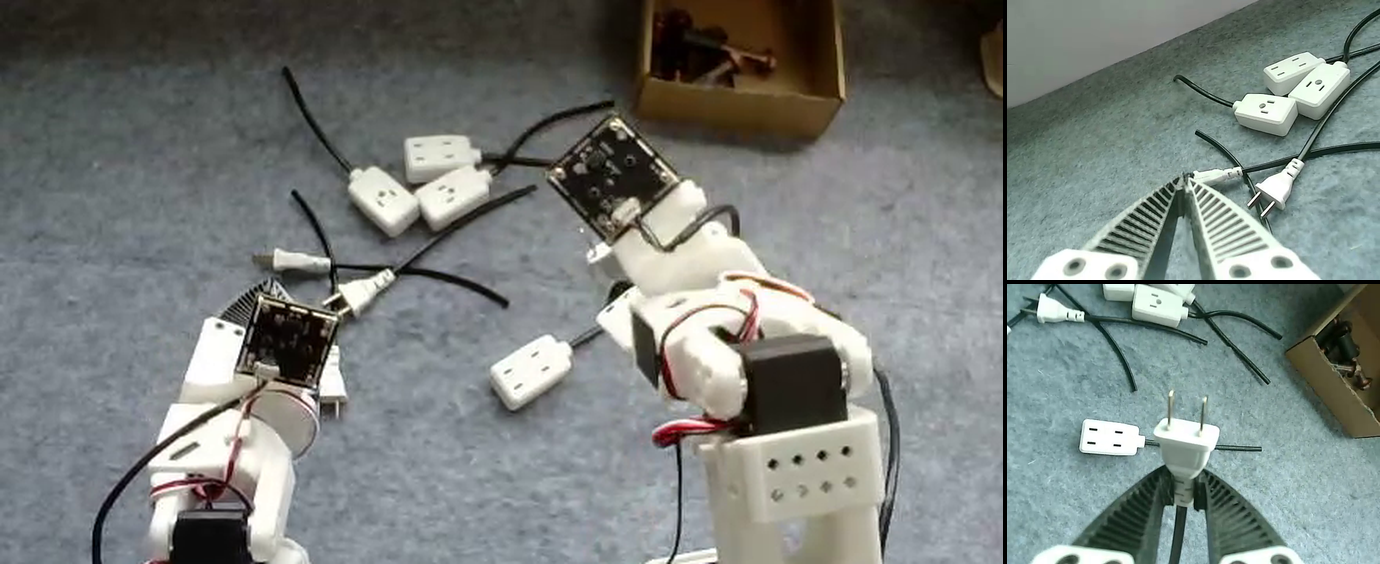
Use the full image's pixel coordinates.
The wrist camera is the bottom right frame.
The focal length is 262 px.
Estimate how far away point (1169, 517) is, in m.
0.259
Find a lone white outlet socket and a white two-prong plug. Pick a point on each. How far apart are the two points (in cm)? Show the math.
Lone white outlet socket: at (1112, 437), depth ≈ 23.5 cm
White two-prong plug: at (1185, 437), depth ≈ 9.7 cm
Offset in the image plane ≈ 7.3 cm
Depth offset = 23.5 − 9.7 = 13.8 cm
Total distance = √(offset in the image plane² + depth offset²) = √(7.3² + 13.8²) = 15.6 cm
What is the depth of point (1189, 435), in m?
0.098
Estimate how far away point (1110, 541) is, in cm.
7.7
